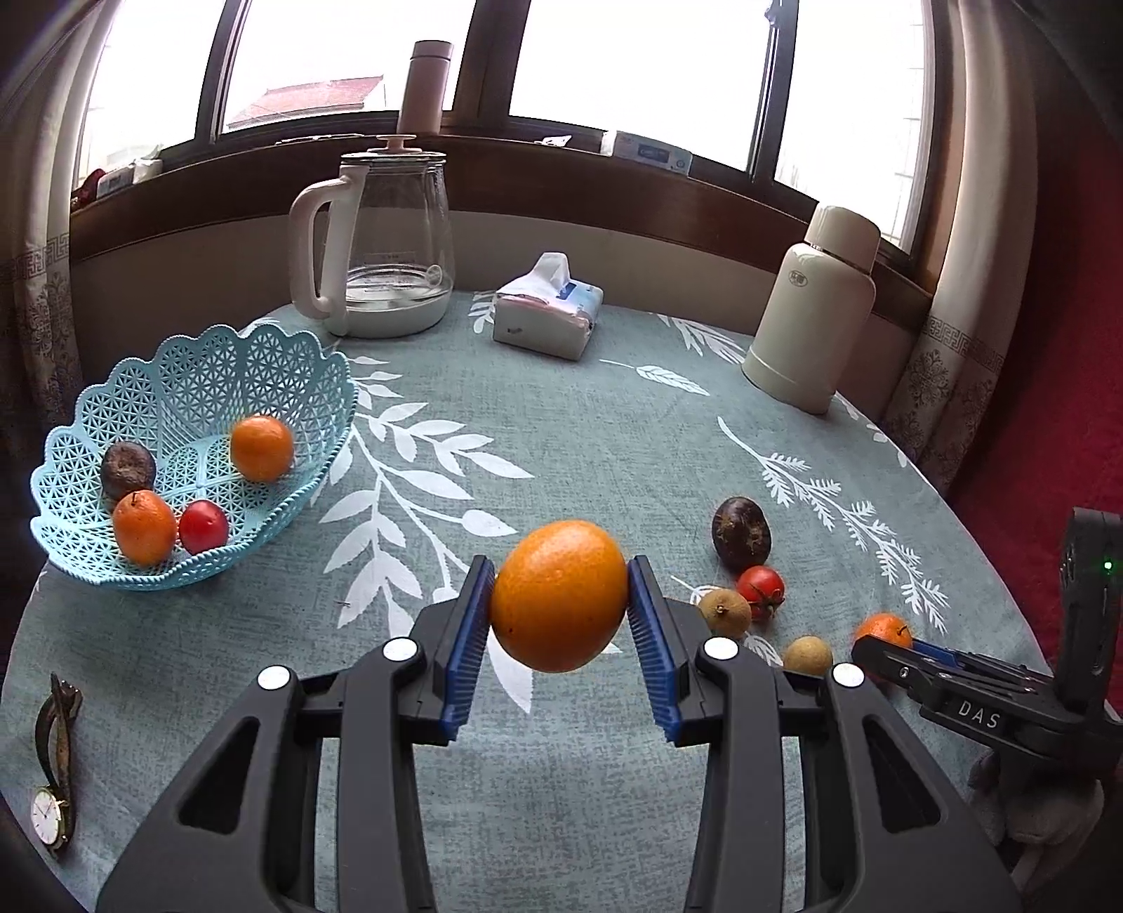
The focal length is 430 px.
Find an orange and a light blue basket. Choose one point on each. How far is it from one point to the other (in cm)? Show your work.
Orange: pixel (558, 596), depth ~ 10.2 cm
Light blue basket: pixel (189, 449), depth ~ 21.0 cm
Offset in the image plane ~ 24.8 cm
Depth offset = 21.0 - 10.2 = 10.8 cm
Straight-line distance = sqrt(offset in the image plane**2 + depth offset**2) = sqrt(24.8**2 + 10.8**2) = 27.0 cm
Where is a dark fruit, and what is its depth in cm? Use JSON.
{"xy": [740, 533], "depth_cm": 22.6}
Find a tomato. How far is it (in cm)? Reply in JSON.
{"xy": [761, 591], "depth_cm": 19.7}
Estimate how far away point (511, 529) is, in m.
0.229
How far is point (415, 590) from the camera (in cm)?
18.6
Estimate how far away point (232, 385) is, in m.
0.238
